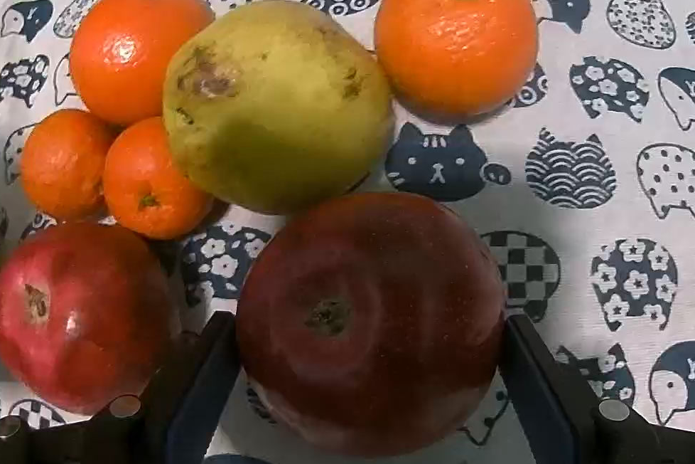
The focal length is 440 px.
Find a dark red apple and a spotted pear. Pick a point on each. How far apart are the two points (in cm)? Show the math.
Dark red apple: pixel (371, 322), depth ≈ 8.7 cm
Spotted pear: pixel (275, 109), depth ≈ 10.8 cm
Offset across the image ≈ 5.4 cm
Depth offset = 10.8 - 8.7 = 2.1 cm
Total distance = sqrt(offset across the image^2 + depth offset^2) = sqrt(5.4^2 + 2.1^2) = 5.8 cm
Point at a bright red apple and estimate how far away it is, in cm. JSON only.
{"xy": [79, 315], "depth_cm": 9.9}
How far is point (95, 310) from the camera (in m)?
0.10
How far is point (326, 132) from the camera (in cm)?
11.7
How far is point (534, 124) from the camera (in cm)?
17.1
